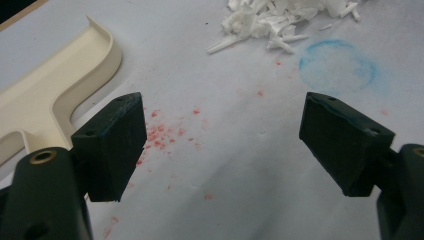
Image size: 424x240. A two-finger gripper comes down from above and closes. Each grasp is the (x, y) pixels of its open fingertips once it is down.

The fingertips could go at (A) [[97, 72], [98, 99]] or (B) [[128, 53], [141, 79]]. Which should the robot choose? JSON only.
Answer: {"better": "A", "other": "finger_hits_object"}

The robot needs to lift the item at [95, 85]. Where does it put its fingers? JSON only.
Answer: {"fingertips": [[94, 50], [126, 31]]}

